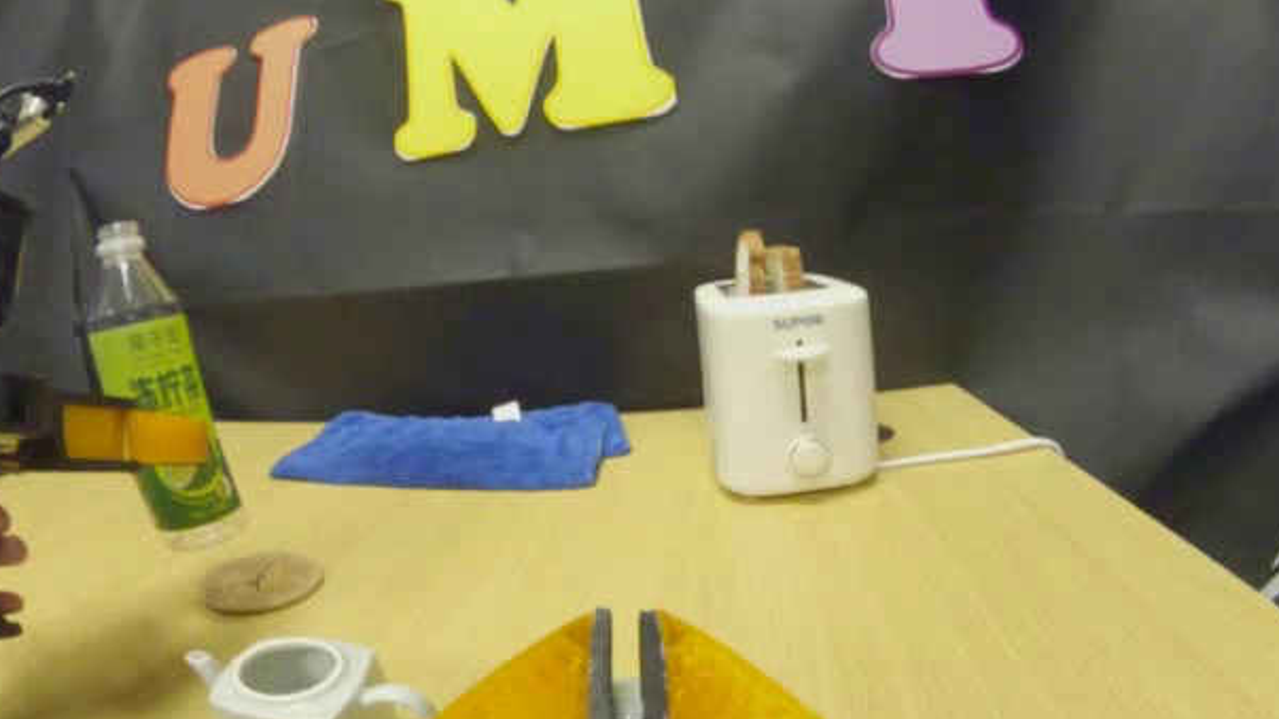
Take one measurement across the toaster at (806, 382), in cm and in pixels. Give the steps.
True size ≈ 12.8 cm
Opposite edges: (703, 392), (872, 376)
Size in the image = √((872 - 703)² + (392 - 376)²) = 170 px
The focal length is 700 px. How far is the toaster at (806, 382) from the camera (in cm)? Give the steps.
Distance from the camera = focal length × true size / size in the image = 700 × 12.8 / 170 = 52.7 cm
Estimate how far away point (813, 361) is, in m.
0.488
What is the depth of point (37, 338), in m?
1.088
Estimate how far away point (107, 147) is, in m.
1.093
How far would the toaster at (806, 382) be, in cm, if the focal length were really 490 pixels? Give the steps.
Distance from the camera = focal length × true size / size in the image = 490 × 12.8 / 170 = 36.9 cm
